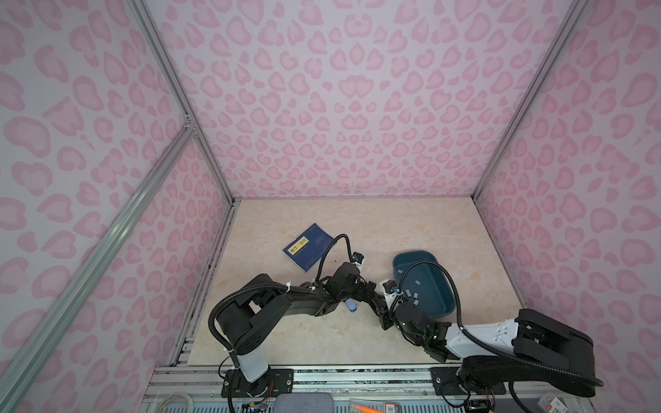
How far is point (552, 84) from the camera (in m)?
0.823
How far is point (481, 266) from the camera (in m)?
0.998
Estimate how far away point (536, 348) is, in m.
0.439
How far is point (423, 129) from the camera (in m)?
1.010
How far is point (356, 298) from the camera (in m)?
0.827
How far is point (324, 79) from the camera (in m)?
0.875
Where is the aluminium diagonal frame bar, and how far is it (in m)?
(136, 206), 0.673 m
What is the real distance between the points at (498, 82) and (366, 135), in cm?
47.4
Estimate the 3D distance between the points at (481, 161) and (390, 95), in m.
0.519
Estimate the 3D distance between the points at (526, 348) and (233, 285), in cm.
88.3
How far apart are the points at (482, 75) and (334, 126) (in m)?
0.530
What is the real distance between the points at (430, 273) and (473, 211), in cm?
43.1
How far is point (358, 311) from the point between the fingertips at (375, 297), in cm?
8.8
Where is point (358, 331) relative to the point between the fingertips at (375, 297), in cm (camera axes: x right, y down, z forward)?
-5.9, 10.8, -0.8
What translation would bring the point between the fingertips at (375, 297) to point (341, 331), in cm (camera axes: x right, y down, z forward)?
-11.3, 10.9, -0.9
